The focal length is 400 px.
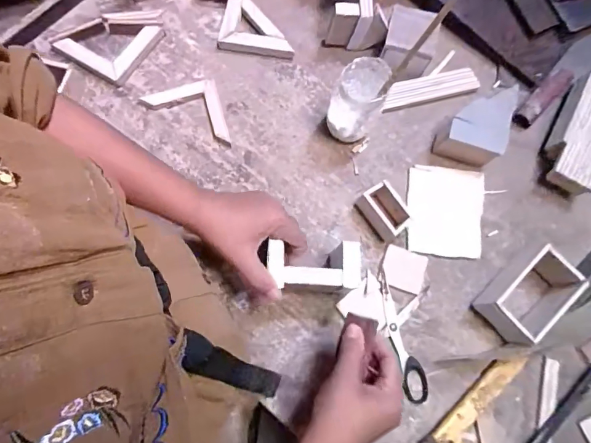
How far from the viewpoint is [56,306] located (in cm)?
18.3

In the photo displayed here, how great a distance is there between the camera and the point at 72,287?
193mm

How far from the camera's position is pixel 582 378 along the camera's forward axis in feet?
1.577

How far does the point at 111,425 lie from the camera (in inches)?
6.11

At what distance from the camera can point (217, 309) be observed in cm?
34.6

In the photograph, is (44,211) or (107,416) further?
(44,211)

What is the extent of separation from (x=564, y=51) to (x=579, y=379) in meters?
0.436

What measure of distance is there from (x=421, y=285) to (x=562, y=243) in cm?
19.2

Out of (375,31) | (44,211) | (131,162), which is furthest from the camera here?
(375,31)

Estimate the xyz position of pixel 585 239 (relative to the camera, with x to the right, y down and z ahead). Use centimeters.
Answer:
(36.9, 2.2, 52.5)

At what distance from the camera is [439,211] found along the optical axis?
20.68 inches

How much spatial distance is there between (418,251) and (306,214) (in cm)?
14.7

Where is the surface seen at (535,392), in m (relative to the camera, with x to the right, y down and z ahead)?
(0.279, 0.199, 0.478)

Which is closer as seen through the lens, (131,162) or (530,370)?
(131,162)

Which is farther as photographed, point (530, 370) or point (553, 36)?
point (553, 36)

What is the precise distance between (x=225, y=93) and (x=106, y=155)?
0.250 metres

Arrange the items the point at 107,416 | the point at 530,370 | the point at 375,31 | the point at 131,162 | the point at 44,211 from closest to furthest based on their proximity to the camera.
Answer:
the point at 107,416 → the point at 44,211 → the point at 131,162 → the point at 530,370 → the point at 375,31

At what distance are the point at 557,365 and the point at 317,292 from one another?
11.55 inches

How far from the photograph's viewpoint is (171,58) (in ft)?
1.835

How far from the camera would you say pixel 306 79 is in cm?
56.4

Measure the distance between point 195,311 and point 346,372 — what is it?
15.3cm

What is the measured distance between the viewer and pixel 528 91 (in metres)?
0.566

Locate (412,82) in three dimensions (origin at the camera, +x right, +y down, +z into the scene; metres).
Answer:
(0.161, -0.194, 0.561)
